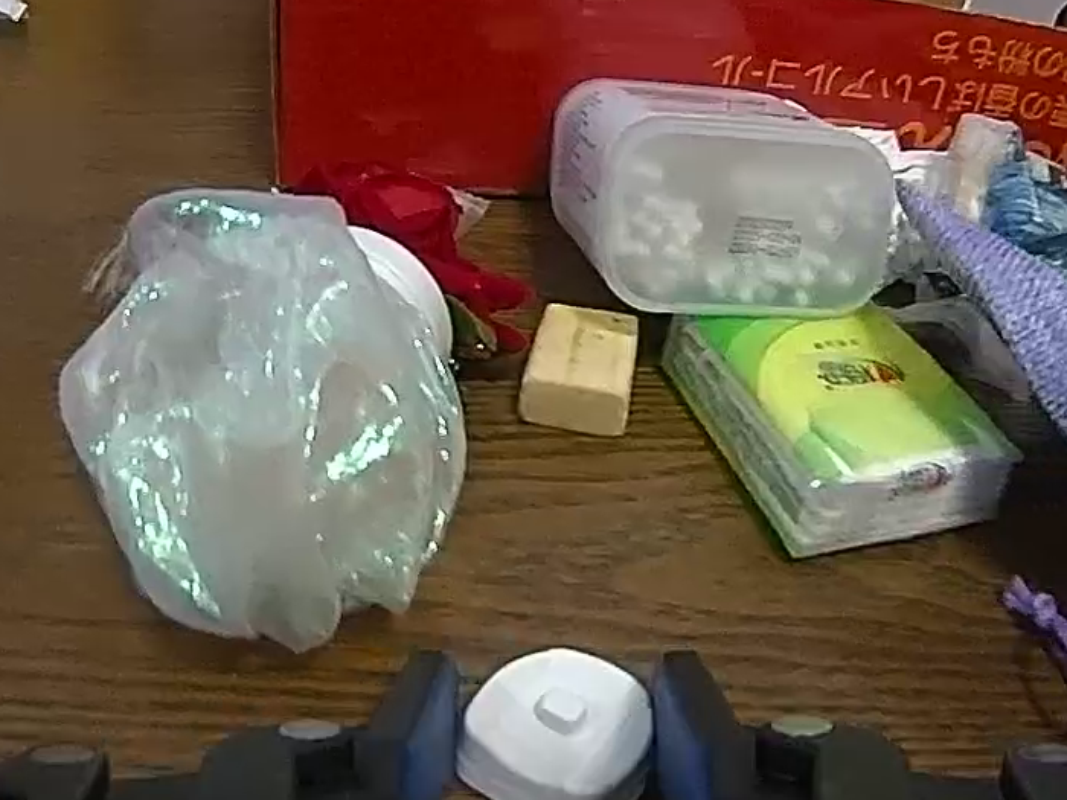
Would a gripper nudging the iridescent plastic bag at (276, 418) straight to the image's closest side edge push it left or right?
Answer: left
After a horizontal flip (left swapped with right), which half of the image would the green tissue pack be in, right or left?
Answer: left
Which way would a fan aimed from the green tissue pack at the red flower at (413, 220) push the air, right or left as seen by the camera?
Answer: left
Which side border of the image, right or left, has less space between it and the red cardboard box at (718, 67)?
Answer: right
